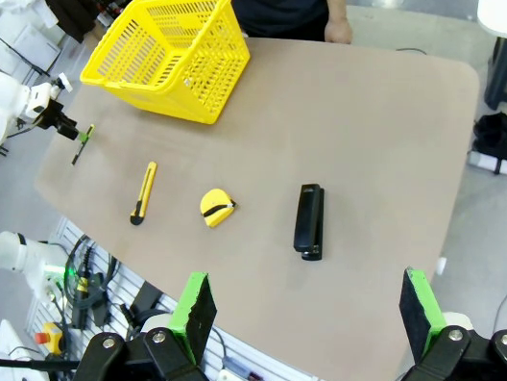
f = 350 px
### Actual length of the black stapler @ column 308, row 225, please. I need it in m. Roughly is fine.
Judging from the image, the black stapler @ column 308, row 225 is about 0.12 meters long.

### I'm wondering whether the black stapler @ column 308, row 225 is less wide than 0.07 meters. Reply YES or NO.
YES.

